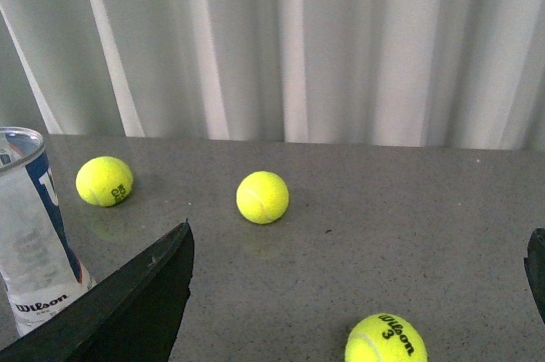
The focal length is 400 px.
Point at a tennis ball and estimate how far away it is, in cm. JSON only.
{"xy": [385, 349], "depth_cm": 31.3}
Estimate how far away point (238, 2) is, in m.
0.618
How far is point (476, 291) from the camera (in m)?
0.437
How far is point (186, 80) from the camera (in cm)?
72.6
